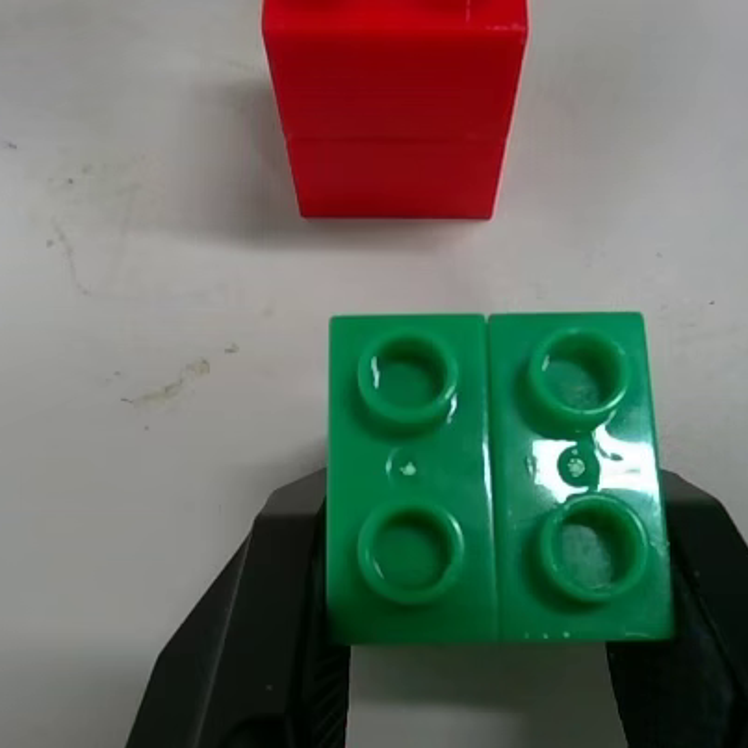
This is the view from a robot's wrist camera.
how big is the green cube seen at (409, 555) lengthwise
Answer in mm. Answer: Roughly 34 mm.
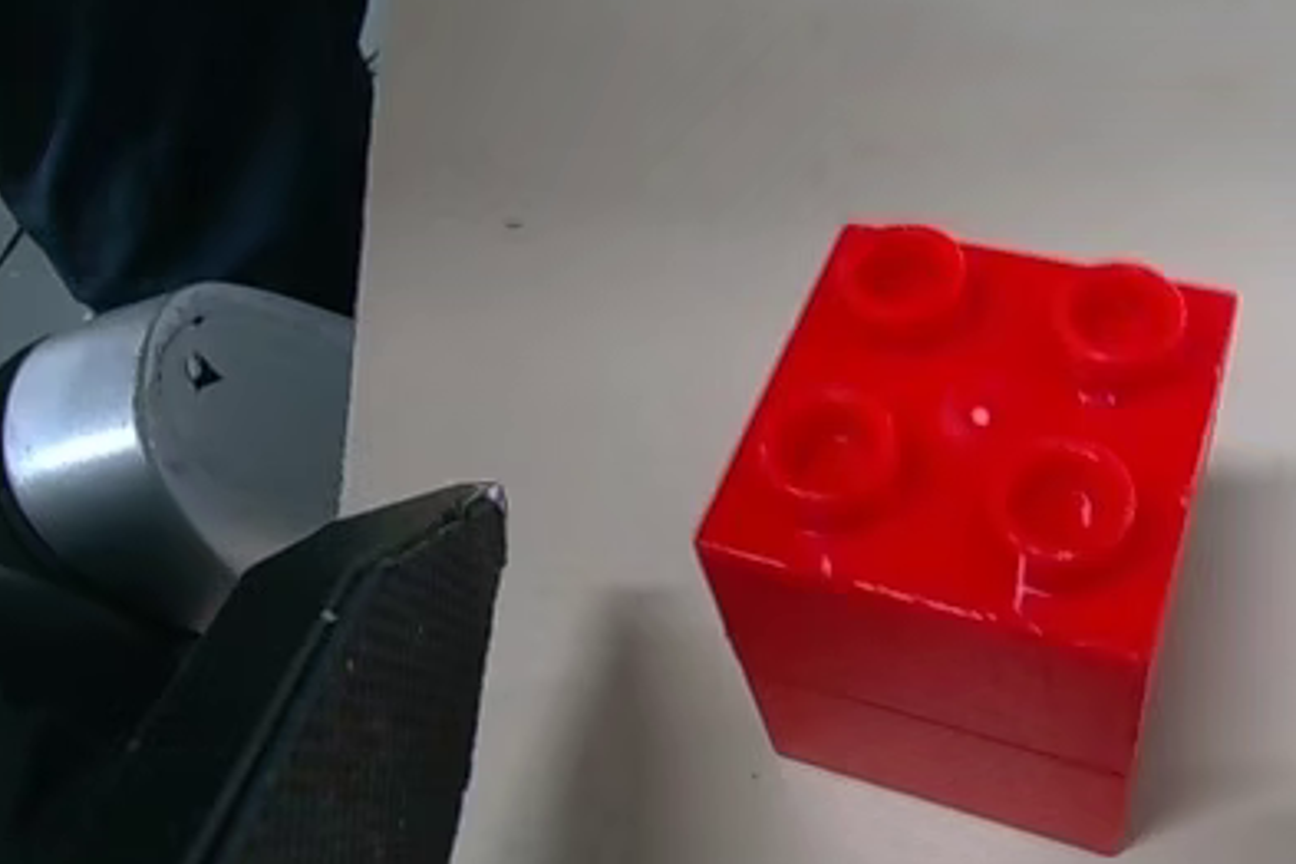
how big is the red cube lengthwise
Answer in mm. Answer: Roughly 43 mm.
